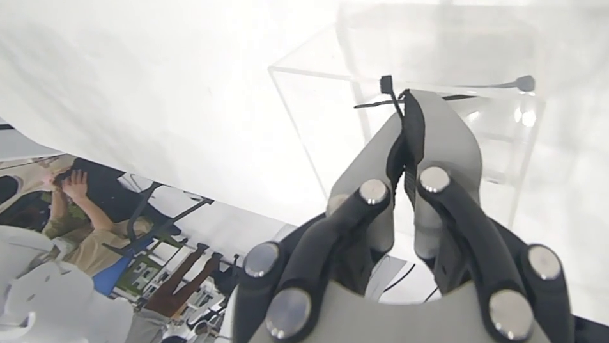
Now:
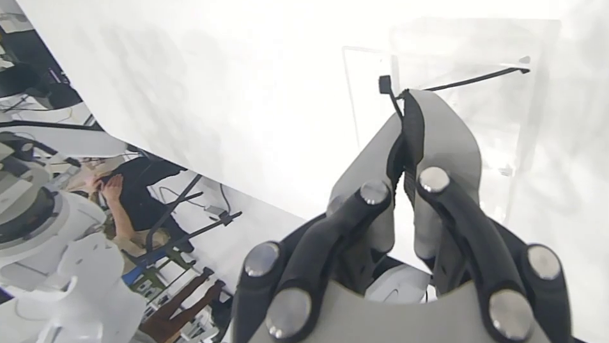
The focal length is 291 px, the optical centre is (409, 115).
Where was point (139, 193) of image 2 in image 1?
[108, 187]
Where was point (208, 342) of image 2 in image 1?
[216, 308]
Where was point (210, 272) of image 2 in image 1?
[205, 246]
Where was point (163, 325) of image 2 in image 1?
[168, 300]
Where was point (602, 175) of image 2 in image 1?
[605, 177]
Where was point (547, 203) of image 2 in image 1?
[541, 204]
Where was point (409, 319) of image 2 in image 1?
on the gripper
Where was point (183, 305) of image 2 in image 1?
[185, 278]
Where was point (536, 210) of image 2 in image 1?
[529, 211]
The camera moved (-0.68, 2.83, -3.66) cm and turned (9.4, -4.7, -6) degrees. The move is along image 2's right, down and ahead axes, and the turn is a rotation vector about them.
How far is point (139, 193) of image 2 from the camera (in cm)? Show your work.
In image 1: (108, 187)
Lens distortion: too large to triangulate
Depth ≈ 187.9 cm
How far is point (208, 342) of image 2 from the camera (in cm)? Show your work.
In image 1: (216, 308)
Lens distortion: too large to triangulate
Depth ≈ 373.0 cm
